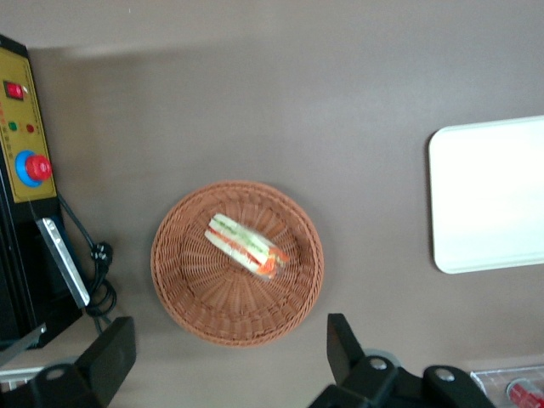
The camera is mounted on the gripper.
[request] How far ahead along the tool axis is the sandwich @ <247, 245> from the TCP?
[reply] 33.3 centimetres or so.
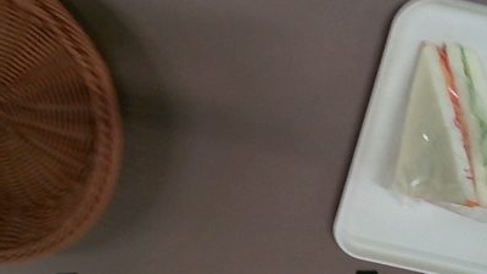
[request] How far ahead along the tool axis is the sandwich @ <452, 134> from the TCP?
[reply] 26.1 centimetres or so.
